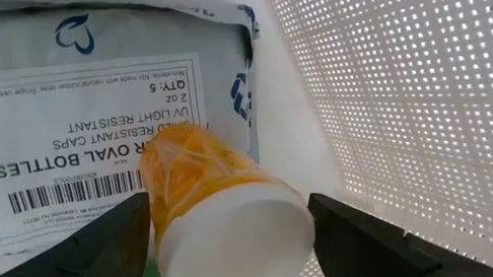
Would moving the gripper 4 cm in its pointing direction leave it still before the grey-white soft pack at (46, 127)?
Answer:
No.
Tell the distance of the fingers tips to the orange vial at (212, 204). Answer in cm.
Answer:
2.7 cm.
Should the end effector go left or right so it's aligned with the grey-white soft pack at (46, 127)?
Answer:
Left.
